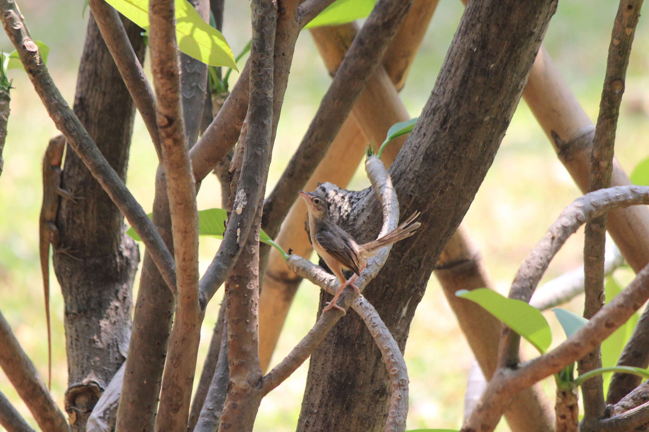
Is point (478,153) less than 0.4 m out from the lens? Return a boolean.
False
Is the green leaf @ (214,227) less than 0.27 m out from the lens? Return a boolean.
False
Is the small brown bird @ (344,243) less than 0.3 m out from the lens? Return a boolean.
False
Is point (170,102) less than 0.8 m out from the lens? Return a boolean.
True
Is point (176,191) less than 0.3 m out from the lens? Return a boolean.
False
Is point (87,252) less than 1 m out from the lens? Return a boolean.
True
